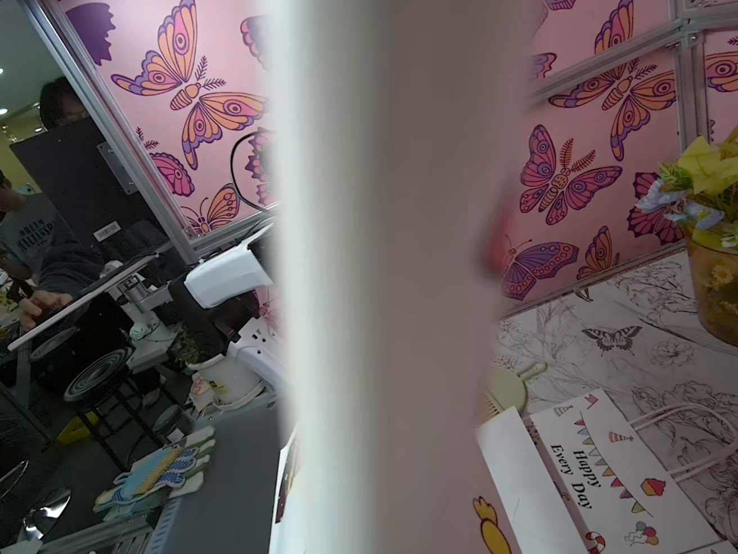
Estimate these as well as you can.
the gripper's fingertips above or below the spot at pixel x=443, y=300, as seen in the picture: below
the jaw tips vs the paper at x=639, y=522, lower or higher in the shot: higher
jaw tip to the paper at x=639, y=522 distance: 0.055 meters
